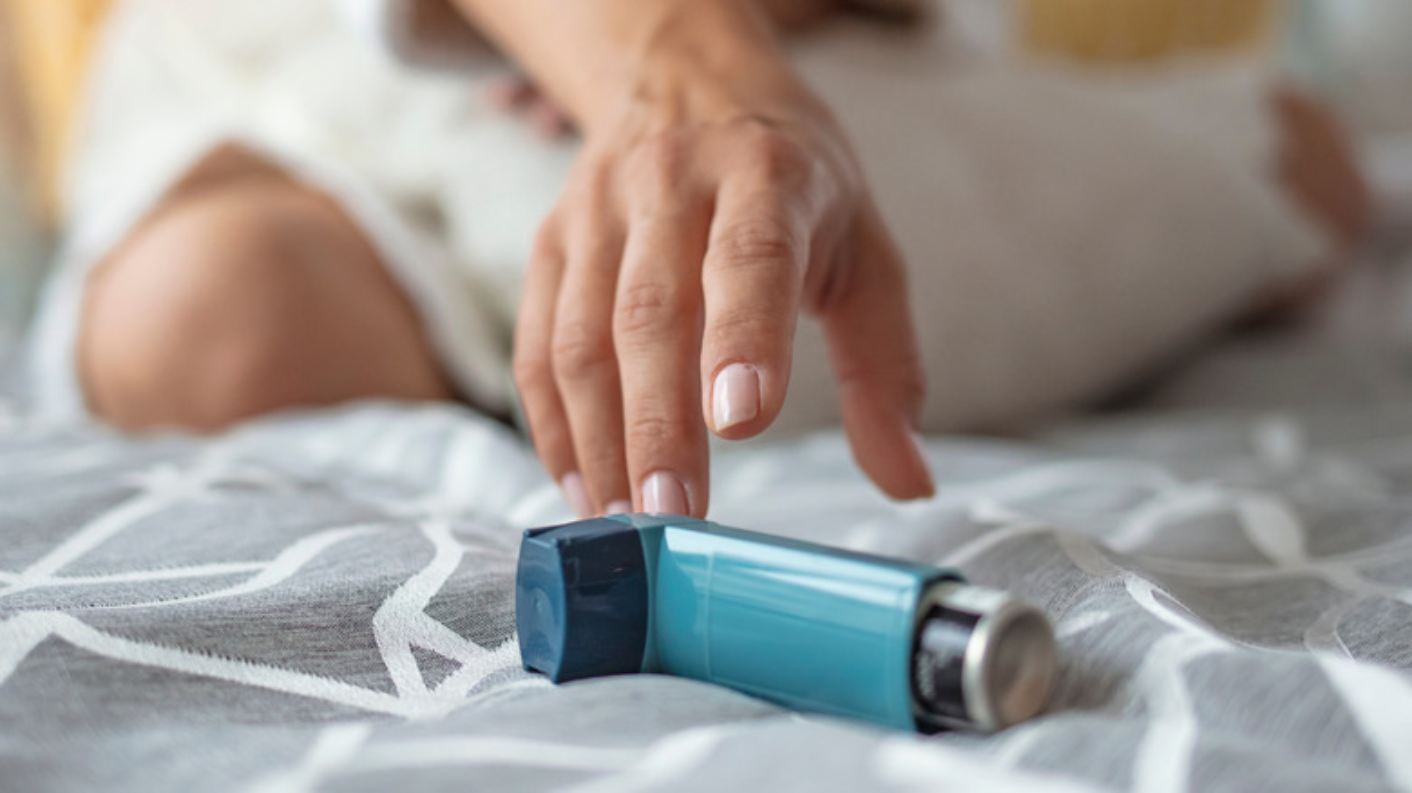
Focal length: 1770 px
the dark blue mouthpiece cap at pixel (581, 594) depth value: 25.2 cm.
